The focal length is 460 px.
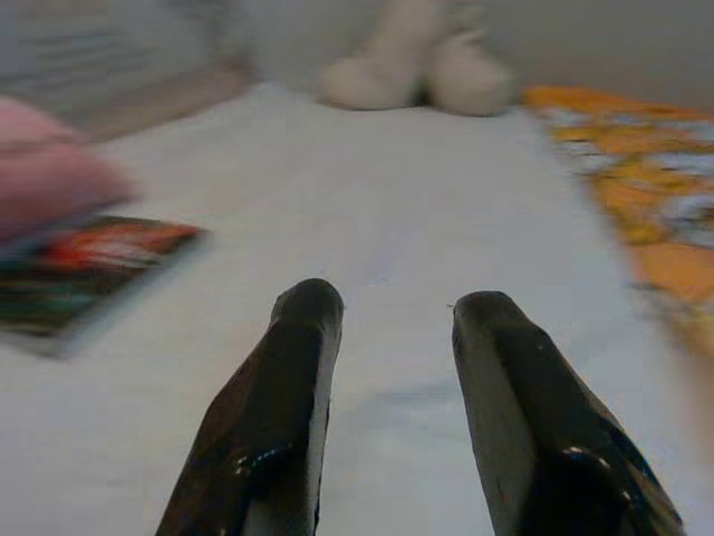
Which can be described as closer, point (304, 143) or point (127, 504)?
point (127, 504)

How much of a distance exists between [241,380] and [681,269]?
1.684 ft

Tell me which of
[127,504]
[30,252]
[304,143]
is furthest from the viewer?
[304,143]

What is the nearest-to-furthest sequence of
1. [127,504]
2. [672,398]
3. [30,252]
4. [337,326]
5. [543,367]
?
1. [543,367]
2. [337,326]
3. [127,504]
4. [672,398]
5. [30,252]

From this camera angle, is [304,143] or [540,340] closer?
[540,340]

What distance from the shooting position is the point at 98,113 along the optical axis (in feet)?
2.71

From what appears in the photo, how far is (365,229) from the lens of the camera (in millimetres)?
534

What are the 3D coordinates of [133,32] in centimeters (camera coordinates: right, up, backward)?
(-45.1, 45.9, -87.4)

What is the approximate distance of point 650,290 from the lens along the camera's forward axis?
435mm

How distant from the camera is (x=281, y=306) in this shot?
93 millimetres

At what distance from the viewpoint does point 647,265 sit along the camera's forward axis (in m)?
0.47

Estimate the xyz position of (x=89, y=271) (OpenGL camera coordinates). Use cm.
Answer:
(-24.9, -0.3, -40.7)

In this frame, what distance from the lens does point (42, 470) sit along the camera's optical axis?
26.6 cm

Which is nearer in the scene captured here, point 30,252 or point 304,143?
point 30,252

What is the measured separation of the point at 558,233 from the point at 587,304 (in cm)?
14.6

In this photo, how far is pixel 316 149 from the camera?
81.3 centimetres

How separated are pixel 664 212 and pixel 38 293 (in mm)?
690

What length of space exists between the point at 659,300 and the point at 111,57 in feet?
3.16

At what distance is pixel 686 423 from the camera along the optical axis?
12.07 inches

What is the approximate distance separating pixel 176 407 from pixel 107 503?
67mm

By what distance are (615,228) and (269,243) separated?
412mm

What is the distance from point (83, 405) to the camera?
0.30 metres

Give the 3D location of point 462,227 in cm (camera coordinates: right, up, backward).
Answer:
(12.0, 5.0, -55.1)
